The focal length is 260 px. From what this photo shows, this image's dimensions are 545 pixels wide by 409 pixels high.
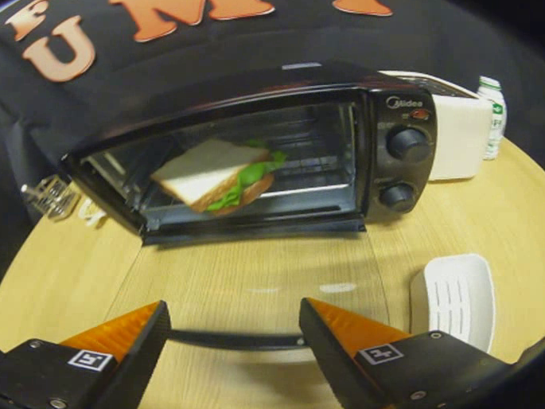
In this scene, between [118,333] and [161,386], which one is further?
[161,386]

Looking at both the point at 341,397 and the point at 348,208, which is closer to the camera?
the point at 341,397

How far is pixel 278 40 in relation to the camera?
0.449m

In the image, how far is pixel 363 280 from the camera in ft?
0.764

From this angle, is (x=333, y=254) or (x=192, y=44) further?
(x=192, y=44)

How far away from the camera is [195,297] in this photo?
253mm

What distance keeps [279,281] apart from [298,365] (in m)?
0.100

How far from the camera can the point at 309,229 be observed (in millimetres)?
272

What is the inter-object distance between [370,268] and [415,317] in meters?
0.076

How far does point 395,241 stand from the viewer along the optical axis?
26.0 centimetres

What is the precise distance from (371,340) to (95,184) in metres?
0.282

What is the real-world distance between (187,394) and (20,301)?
412 millimetres

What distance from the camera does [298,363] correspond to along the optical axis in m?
0.178

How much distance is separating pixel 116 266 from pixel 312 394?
312 millimetres

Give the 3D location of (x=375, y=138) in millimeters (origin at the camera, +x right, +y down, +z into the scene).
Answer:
(80, -57, 183)

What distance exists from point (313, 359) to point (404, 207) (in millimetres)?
178

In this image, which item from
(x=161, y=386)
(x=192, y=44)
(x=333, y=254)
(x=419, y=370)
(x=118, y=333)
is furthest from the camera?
(x=192, y=44)

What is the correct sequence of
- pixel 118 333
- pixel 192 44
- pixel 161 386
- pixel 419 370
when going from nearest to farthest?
pixel 419 370 < pixel 118 333 < pixel 161 386 < pixel 192 44

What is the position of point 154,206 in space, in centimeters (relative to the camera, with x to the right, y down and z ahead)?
(-14.7, 0.2, 30.4)

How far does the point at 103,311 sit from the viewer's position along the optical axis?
0.820ft

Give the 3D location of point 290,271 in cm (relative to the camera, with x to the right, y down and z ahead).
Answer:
(1.9, 7.8, 25.9)

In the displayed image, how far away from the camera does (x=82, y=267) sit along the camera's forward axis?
32.5cm

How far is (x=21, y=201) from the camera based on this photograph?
23.28 inches
